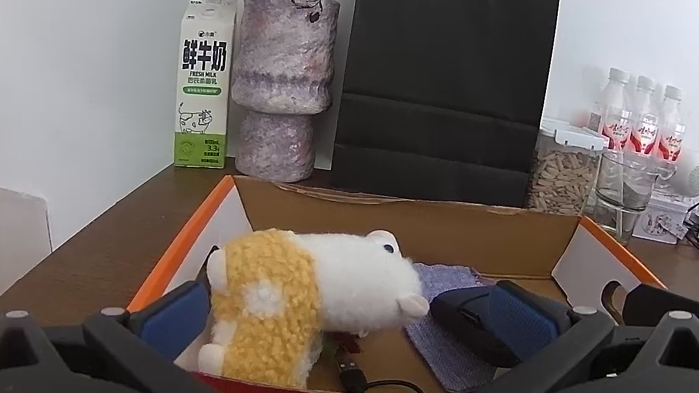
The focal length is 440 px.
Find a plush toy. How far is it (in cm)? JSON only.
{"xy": [282, 288], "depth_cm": 21.1}
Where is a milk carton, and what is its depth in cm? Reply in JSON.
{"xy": [200, 98], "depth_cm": 56.0}
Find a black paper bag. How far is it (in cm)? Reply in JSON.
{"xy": [452, 35], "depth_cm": 51.0}
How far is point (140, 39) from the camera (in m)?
0.634
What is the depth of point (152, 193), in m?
0.483
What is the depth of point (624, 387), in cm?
5.7
